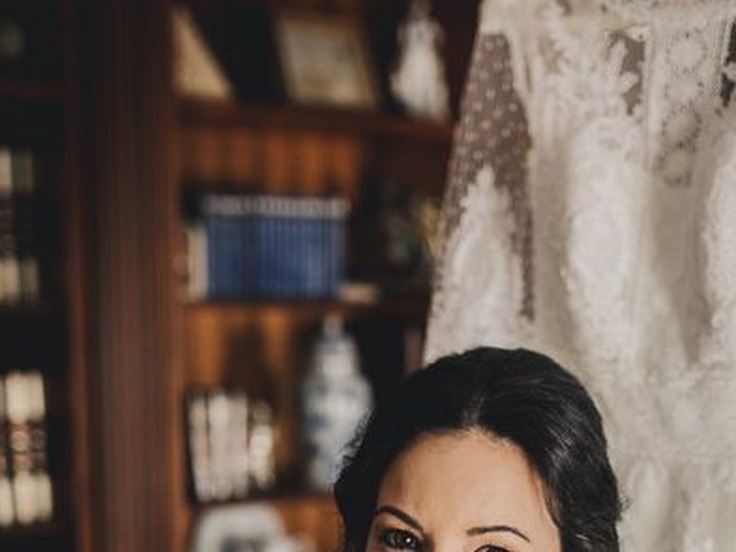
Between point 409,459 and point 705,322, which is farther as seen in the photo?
point 705,322

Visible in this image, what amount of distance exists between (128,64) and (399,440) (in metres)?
1.48

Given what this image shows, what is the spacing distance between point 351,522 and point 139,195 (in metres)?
1.29

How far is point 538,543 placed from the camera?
3.63 feet

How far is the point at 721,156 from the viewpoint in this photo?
138 centimetres

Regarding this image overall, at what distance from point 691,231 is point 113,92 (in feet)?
4.60

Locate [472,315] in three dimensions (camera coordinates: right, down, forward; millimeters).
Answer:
(169, 63, 1652)

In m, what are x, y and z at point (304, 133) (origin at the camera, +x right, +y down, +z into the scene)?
(-0.18, -0.41, 2.96)

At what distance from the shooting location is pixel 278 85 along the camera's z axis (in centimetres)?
278

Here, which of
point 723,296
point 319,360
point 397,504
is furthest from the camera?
point 319,360

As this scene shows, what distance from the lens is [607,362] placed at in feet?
4.99

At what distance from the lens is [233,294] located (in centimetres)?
268

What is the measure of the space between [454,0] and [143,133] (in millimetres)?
1083

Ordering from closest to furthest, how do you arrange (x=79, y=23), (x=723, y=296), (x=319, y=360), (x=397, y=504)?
1. (x=397, y=504)
2. (x=723, y=296)
3. (x=79, y=23)
4. (x=319, y=360)

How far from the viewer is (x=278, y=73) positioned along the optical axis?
2.79m

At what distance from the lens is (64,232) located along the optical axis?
7.66 ft

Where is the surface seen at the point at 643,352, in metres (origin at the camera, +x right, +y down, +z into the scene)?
(0.41, 0.11, 1.52)

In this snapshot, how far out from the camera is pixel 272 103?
8.96 feet

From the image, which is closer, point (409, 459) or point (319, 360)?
point (409, 459)

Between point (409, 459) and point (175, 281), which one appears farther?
point (175, 281)

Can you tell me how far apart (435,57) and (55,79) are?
111cm

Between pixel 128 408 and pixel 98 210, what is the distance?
0.46 m

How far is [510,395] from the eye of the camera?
1.13 metres
